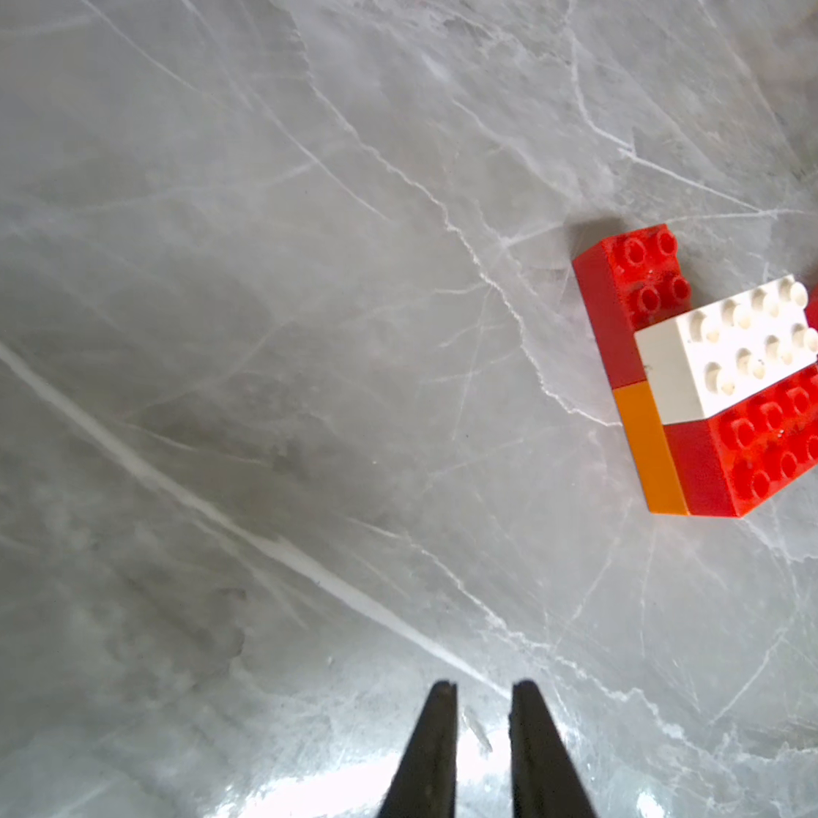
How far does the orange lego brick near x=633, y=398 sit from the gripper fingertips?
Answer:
~4.7 in
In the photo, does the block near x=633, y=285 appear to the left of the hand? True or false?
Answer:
False
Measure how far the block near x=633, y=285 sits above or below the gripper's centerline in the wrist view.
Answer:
Up 2.1 in
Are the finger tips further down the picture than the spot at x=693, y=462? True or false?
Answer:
True
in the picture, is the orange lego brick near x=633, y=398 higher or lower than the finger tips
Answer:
Higher
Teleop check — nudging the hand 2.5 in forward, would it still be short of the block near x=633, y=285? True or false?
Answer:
True
